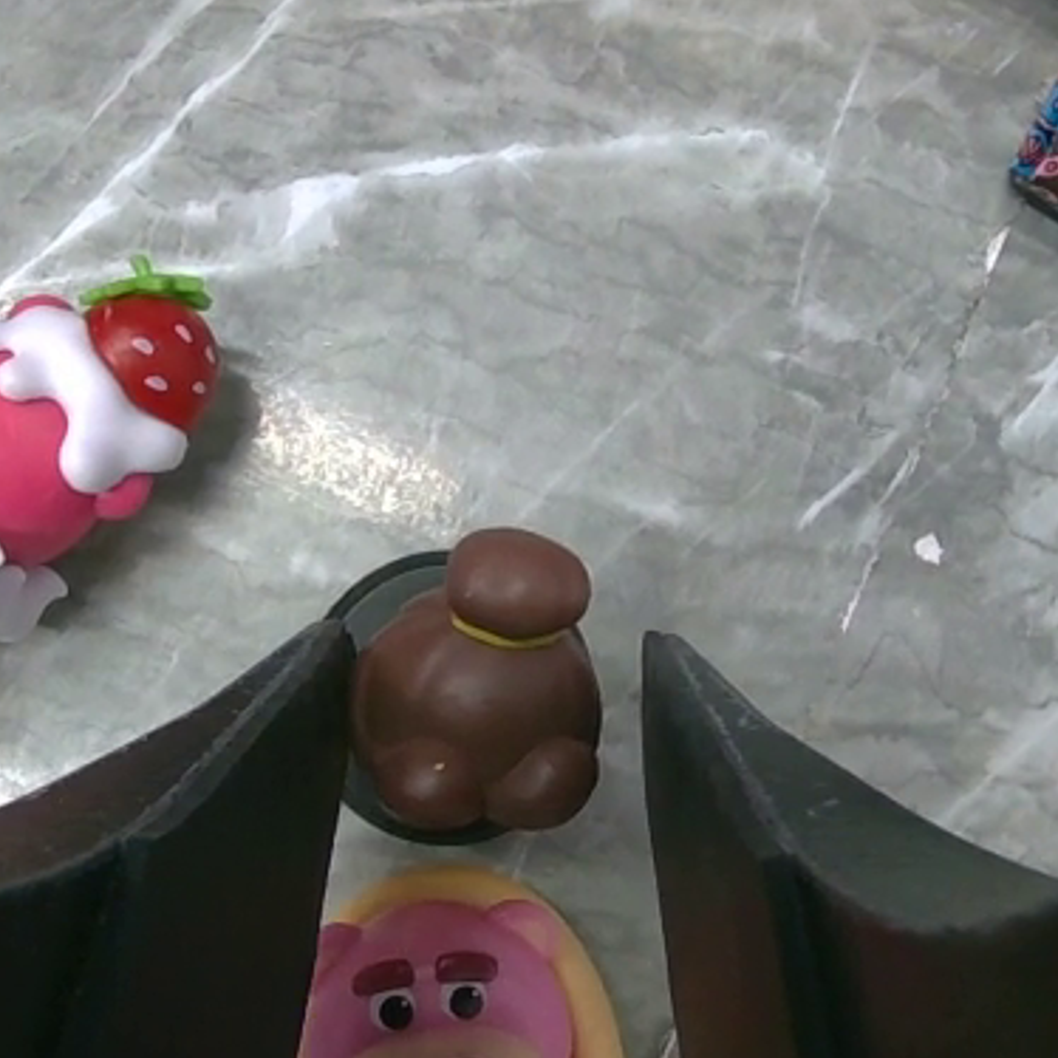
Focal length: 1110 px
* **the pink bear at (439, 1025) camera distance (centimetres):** 14.1
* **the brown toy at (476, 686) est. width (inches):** 1.1
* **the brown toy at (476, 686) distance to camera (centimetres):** 11.7
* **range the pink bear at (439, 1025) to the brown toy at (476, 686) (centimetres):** 5.3
